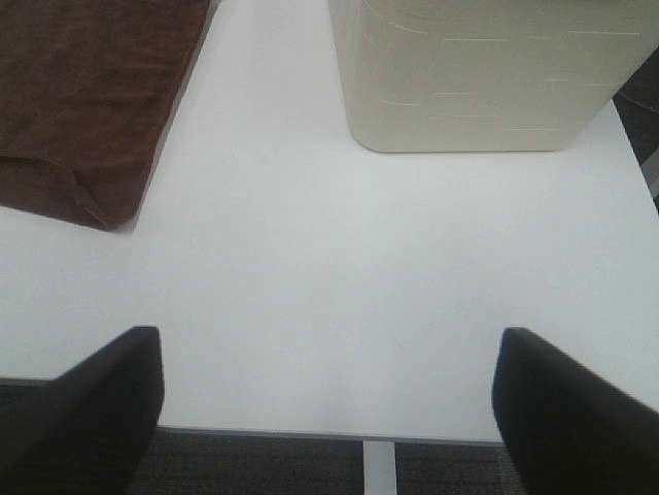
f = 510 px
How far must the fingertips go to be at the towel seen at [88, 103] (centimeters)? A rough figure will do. approx. 43 cm
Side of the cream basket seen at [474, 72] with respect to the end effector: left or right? right
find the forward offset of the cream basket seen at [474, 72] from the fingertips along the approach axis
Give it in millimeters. approx. 292 mm
